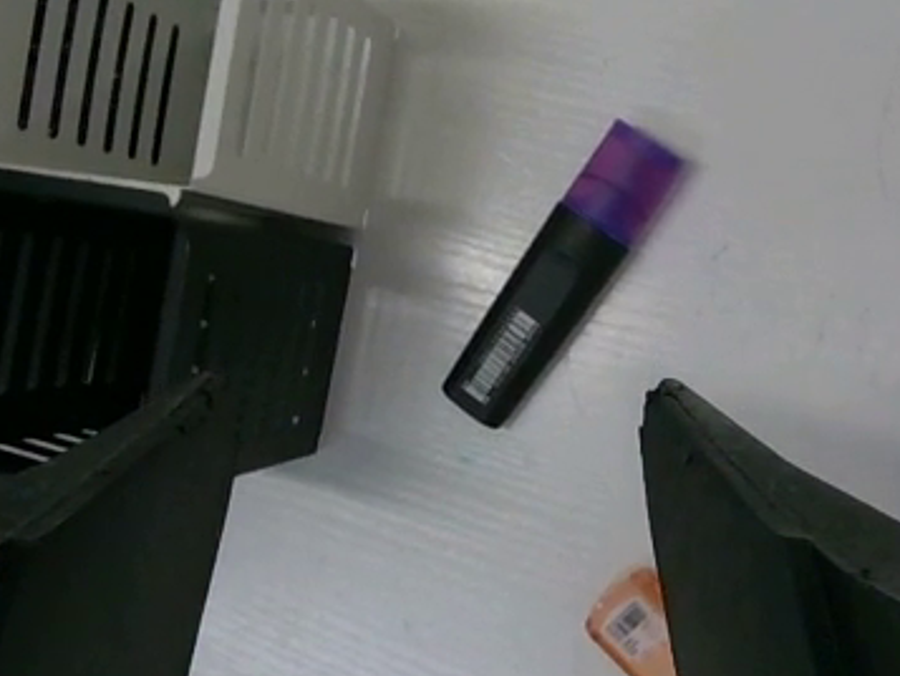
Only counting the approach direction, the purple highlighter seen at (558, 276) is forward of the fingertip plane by 4.6 inches.
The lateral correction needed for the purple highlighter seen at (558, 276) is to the right.
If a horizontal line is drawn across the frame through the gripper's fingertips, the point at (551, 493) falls below it.
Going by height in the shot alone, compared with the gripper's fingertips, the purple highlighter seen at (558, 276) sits higher.
